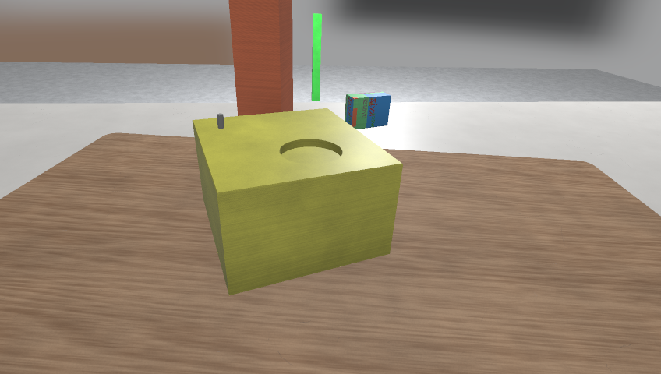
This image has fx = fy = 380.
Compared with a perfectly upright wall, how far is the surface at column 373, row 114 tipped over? ~0 degrees.
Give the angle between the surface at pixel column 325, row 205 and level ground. ~90 degrees.
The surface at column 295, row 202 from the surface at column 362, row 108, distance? ~319mm.
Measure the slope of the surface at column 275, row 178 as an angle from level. ~0 degrees.
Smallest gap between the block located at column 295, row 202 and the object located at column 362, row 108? ~160mm.
